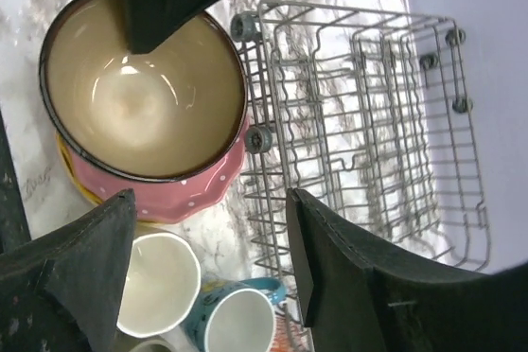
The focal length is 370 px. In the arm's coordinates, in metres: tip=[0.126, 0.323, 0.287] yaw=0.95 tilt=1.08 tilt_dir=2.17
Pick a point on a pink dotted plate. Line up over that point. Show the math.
Pink dotted plate: at (163, 202)
Going straight down, the gripper lands at: (81, 194)
Gap right in the picture ≈ 0.069 m
Gap up in the picture ≈ -0.009 m
Picture right, in the arm's axes = (cos(yaw), sin(yaw)) = (cos(0.95), sin(0.95)) = (0.582, 0.813)
Picture up, in the arm's axes = (-sin(yaw), cos(yaw)) = (-0.813, 0.582)
Move = gap right × picture right + gap up × picture up = 0.069 × (0.582, 0.813) + (-0.009) × (-0.813, 0.582) = (0.047, 0.051) m
New position = tip + move = (0.126, 0.323) + (0.047, 0.051) = (0.173, 0.374) m
Distance to move = √(0.047² + 0.051²) = 0.069 m
Lined up before moving (within 0.02 m)? 0.069 ≥ 0.02, so no
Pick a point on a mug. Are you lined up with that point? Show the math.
Mug: at (163, 274)
Going straight down, the gripper lands at: (81, 194)
Gap right in the picture ≈ 0.052 m
Gap up in the picture ≈ -0.070 m
Picture right, in the arm's axes = (cos(yaw), sin(yaw)) = (cos(0.95), sin(0.95)) = (0.582, 0.813)
Picture up, in the arm's axes = (-sin(yaw), cos(yaw)) = (-0.813, 0.582)
Move = gap right × picture right + gap up × picture up = 0.052 × (0.582, 0.813) + (-0.070) × (-0.813, 0.582) = (0.087, 0.002) m
New position = tip + move = (0.126, 0.323) + (0.087, 0.002) = (0.213, 0.325) m
Distance to move = √(0.087² + 0.002²) = 0.087 m
Lined up (within 0.02 m)? 0.087 ≥ 0.02, so no
